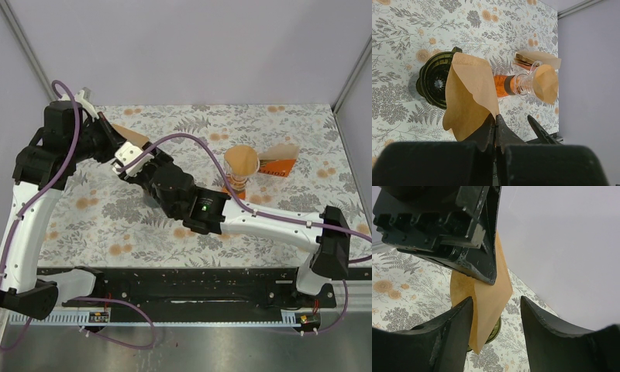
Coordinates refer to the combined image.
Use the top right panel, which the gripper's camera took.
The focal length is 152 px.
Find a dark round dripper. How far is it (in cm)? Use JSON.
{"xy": [434, 81], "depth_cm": 32.2}
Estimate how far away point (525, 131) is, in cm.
70.1
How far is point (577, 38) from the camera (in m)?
0.826
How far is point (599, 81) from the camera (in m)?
0.747
